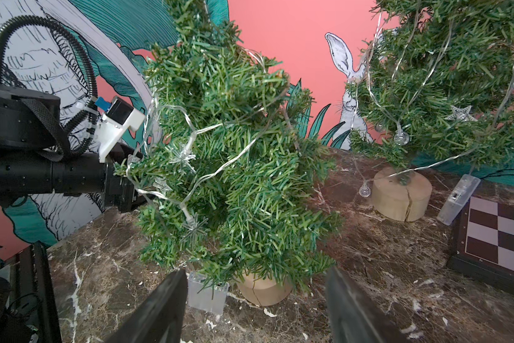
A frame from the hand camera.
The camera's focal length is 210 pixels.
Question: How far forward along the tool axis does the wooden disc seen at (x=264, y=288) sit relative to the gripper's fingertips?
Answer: It's 13cm.

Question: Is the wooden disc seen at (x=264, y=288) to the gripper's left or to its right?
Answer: Easy: right.

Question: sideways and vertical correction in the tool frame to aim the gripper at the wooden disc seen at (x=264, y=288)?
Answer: It's 2cm to the right and 20cm down.

